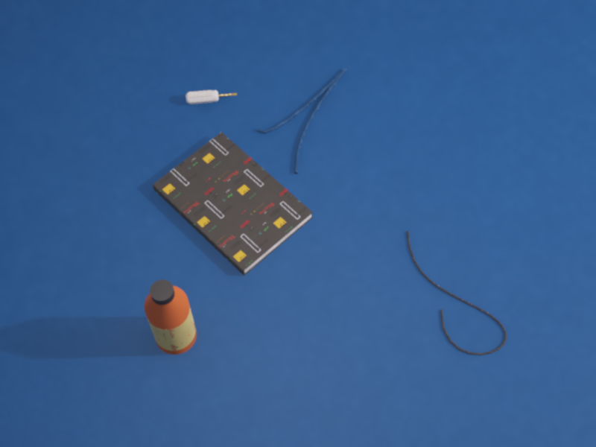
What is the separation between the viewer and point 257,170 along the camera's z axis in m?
1.390

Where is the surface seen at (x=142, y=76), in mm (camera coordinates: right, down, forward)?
(-259, -245, 1502)

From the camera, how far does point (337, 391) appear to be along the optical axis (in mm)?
1229

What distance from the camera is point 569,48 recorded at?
1.527 meters

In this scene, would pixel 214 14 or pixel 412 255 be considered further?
pixel 214 14

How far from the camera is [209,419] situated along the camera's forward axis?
3.973 ft

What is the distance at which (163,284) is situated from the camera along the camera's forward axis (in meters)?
1.147

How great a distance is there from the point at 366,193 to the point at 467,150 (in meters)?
0.181

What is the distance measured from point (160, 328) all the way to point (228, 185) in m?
0.286

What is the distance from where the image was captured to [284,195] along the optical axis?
4.483 ft

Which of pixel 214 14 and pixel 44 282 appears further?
pixel 214 14

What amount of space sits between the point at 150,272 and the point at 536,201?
0.593 meters

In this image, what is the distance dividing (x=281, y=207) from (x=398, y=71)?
335 mm

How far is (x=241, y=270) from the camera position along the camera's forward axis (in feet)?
4.304

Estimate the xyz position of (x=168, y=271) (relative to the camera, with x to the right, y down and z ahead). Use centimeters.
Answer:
(-18.9, 7.0, 132.1)

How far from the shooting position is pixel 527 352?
4.120ft
